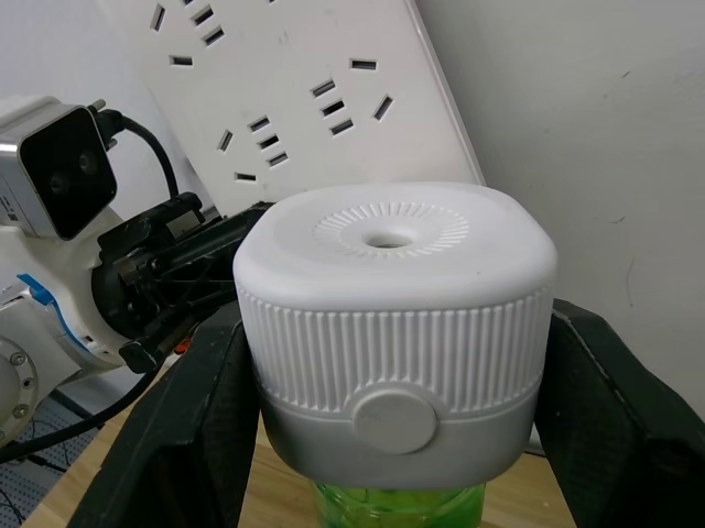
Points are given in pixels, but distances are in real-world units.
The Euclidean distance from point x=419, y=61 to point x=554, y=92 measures eight centimetres.
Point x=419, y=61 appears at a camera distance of twelve centimetres.
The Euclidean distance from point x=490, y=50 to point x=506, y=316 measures fourteen centimetres.
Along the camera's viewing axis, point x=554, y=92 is seventeen centimetres out.
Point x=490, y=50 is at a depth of seventeen centimetres.
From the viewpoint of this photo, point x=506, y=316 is six centimetres away.
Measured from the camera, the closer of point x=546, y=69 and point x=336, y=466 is point x=336, y=466.
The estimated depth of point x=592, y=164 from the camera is eighteen centimetres.
